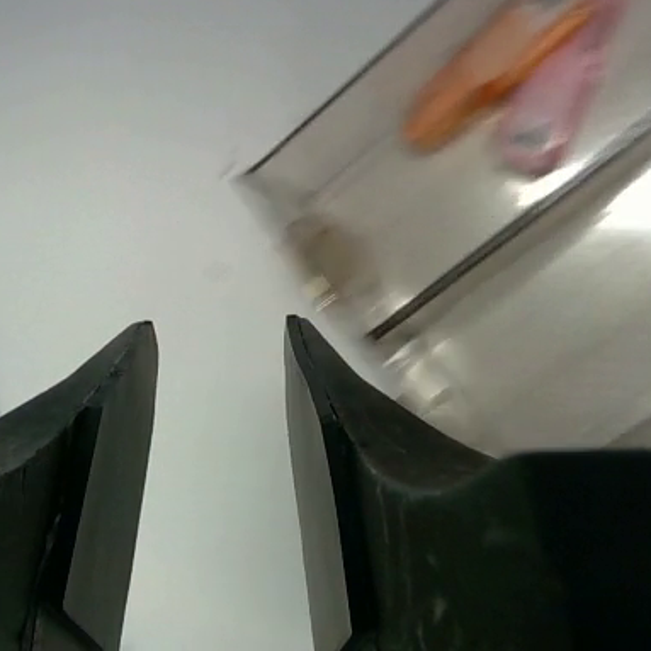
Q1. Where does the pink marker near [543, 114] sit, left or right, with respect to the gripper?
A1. Right.

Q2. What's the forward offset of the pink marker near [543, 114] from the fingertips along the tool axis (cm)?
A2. 12.4 cm.

